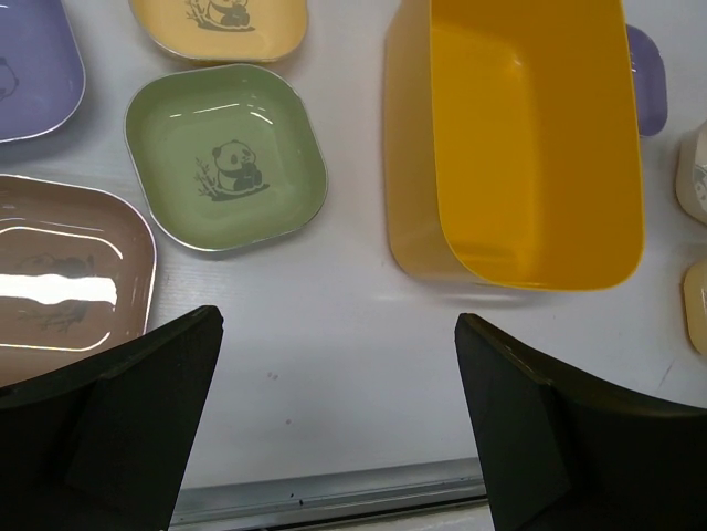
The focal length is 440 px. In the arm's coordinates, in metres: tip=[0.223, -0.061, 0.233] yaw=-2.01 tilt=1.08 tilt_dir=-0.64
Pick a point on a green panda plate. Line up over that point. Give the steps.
Green panda plate: at (222, 141)
Where the gripper would land: (249, 330)
Offset right in the picture ≈ -0.031 m
Offset up in the picture ≈ 0.159 m
Picture right, in the arm's axes = (cos(yaw), sin(yaw)) = (cos(-2.01), sin(-2.01)) = (-0.425, -0.905)
Picture up, in the arm's axes = (-sin(yaw), cos(yaw)) = (0.905, -0.425)
Move = offset right · picture right + offset up · picture up = -0.031 · (-0.425, -0.905) + 0.159 · (0.905, -0.425) = (0.157, -0.040) m
Target = tip + move = (0.223, -0.061) + (0.157, -0.040) = (0.380, -0.101) m
Length of the move = √(0.157² + (-0.040)²) = 0.162 m
Lined up already (within 0.02 m)? 0.162 ≥ 0.02, so no
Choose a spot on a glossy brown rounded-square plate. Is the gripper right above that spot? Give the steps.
Glossy brown rounded-square plate: at (77, 248)
Where the gripper would land: (249, 330)
Offset right in the picture ≈ -0.129 m
Offset up in the picture ≈ 0.058 m
Picture right, in the arm's axes = (cos(yaw), sin(yaw)) = (cos(-2.01), sin(-2.01)) = (-0.425, -0.905)
Picture up, in the arm's axes = (-sin(yaw), cos(yaw)) = (0.905, -0.425)
Move = offset right · picture right + offset up · picture up = -0.129 · (-0.425, -0.905) + 0.058 · (0.905, -0.425) = (0.107, 0.092) m
Target = tip + move = (0.223, -0.061) + (0.107, 0.092) = (0.330, 0.031) m
Length of the move = √(0.107² + 0.092²) = 0.141 m
Lined up (within 0.02 m)? 0.141 ≥ 0.02, so no
